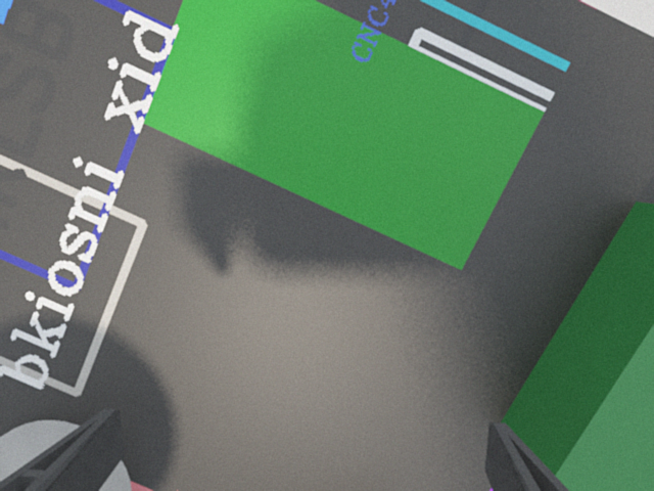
Query: How far into the scene is the surface at [251, 482], counting from the camera? Answer in meters.
Result: 0.181 m
Query: Which object has the greater depth, the surface at [320, 415] or the block at [599, 374]?
Result: The surface at [320, 415]
Query: Depth to the surface at [377, 279], please. Answer in meters.
Result: 0.167 m
Query: Depth to the surface at [560, 184], please. Answer in meters.
Result: 0.159 m
Query: Please estimate how far the surface at [251, 482] lies from the block at [599, 374]. Answer in meters.
Result: 0.128 m
Query: How far back from the lens is the surface at [217, 129]? Answer in meters.
Result: 0.159 m
Query: So how far away from us is the surface at [193, 287] in this picture? Answer in meters.
Result: 0.169 m
